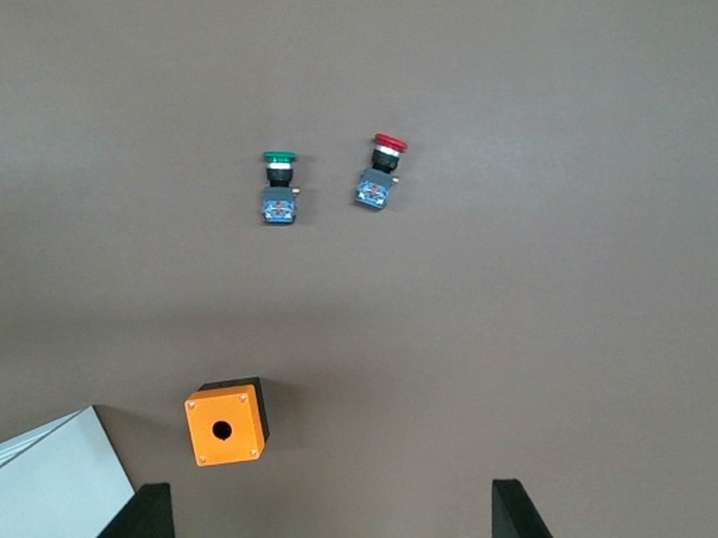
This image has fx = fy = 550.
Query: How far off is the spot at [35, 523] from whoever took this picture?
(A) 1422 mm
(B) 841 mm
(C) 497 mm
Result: (C) 497 mm
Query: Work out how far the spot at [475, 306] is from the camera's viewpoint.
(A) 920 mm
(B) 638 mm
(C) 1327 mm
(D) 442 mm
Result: (B) 638 mm
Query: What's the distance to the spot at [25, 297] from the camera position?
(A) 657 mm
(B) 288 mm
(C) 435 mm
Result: (A) 657 mm
